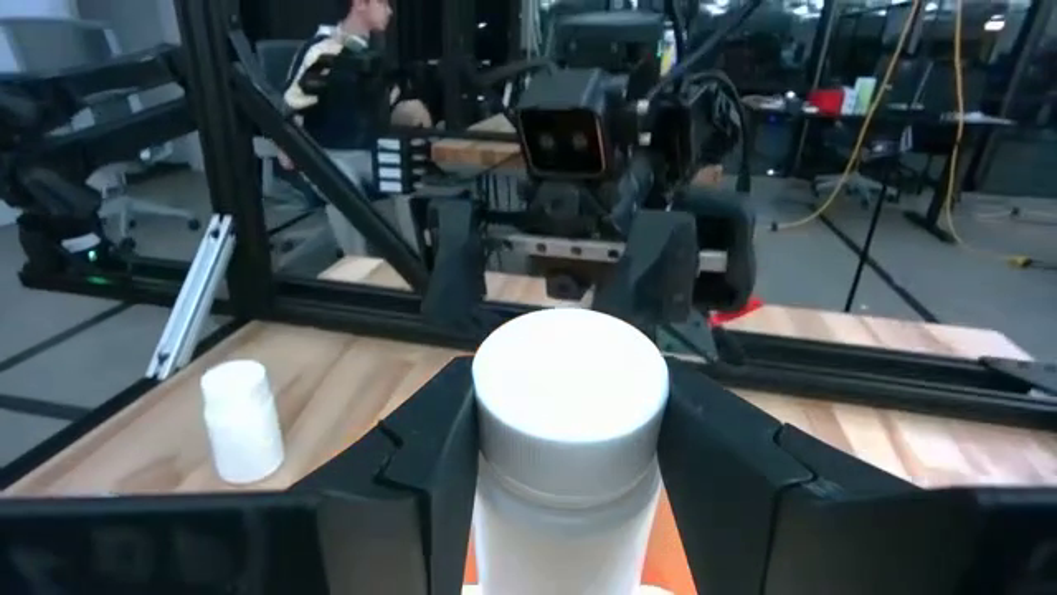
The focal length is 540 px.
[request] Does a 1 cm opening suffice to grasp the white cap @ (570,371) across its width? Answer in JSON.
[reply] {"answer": false}
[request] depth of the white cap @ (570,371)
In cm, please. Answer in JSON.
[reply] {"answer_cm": 9.8}
